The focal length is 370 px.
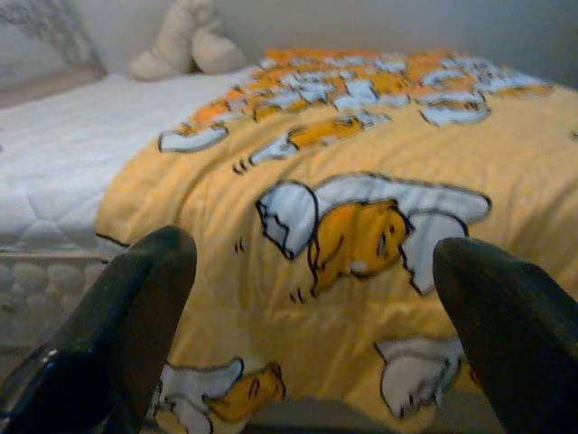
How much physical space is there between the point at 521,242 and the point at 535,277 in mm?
485

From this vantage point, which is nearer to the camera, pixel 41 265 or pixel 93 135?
pixel 41 265

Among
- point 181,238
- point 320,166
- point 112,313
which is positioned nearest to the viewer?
point 112,313

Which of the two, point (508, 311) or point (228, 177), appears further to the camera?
point (228, 177)

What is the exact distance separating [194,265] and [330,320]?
1.537ft

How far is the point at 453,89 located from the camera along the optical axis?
836 mm

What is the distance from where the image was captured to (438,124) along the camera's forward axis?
634mm

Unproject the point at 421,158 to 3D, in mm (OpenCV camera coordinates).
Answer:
(196, -82, 538)

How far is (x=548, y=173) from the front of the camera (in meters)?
0.50

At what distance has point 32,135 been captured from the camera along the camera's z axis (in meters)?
0.90

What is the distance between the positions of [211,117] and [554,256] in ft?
2.21

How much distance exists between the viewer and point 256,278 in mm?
530

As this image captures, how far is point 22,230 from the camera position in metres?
0.59

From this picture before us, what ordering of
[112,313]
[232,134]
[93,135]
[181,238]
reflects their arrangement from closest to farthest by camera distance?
[112,313]
[181,238]
[232,134]
[93,135]

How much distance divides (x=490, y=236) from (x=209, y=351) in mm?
426

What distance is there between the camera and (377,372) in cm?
55.0

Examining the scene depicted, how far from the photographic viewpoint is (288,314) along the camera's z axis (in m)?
0.54

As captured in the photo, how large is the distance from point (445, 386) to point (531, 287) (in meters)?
0.55

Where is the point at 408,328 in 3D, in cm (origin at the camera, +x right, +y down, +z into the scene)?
(16.9, 15.8, 51.3)

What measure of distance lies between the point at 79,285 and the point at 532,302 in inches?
25.68

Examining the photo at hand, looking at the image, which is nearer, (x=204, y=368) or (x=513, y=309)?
(x=513, y=309)

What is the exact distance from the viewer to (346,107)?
0.79 m

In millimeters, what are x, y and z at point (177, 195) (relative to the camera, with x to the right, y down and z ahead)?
(-161, -28, 544)
